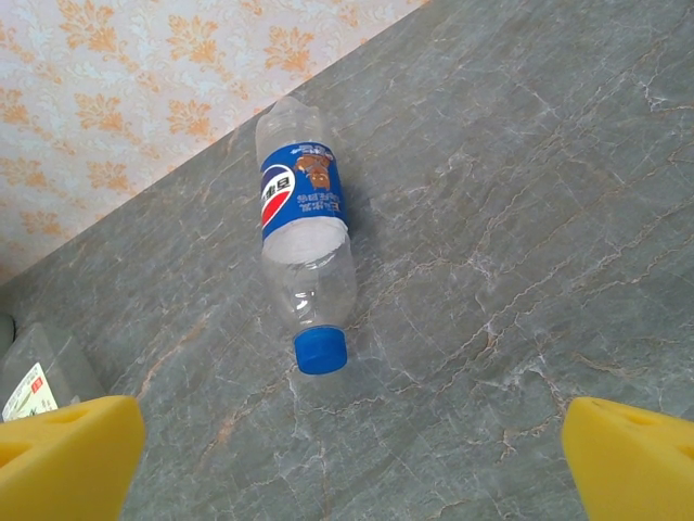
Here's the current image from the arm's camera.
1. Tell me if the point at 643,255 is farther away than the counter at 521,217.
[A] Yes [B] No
B
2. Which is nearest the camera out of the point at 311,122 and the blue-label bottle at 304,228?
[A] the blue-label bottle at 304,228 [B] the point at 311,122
A
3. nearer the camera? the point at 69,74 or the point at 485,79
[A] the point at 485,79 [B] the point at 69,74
A
